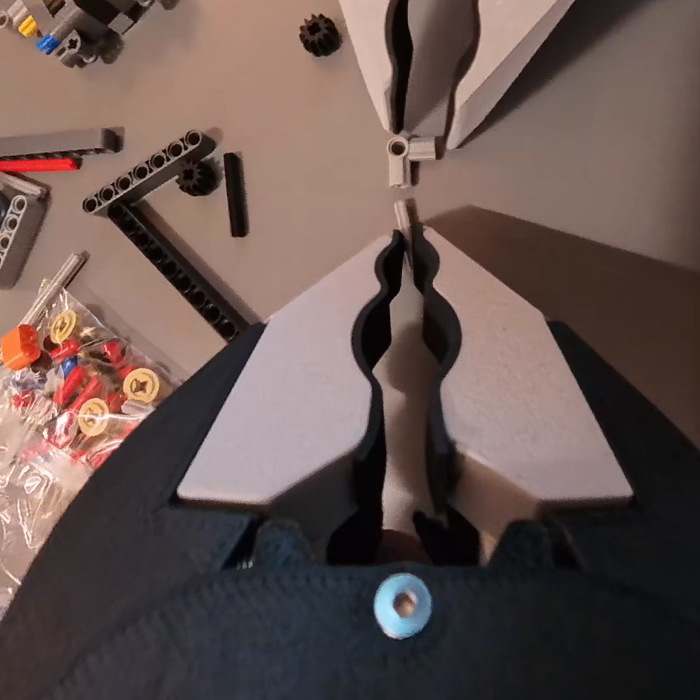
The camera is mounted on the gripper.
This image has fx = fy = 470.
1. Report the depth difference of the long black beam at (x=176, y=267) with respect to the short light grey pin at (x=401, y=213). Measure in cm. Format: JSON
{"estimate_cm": 2.9}
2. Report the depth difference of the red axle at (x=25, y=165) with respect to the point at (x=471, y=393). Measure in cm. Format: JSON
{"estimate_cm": 11.7}
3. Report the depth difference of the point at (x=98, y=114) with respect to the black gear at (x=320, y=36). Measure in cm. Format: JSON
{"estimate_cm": 4.1}
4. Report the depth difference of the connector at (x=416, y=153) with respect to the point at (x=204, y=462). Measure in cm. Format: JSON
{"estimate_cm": 7.1}
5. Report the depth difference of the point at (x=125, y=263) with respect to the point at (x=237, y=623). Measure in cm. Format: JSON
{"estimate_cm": 13.3}
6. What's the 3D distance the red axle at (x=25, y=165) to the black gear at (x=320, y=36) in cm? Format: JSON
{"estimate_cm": 13.1}
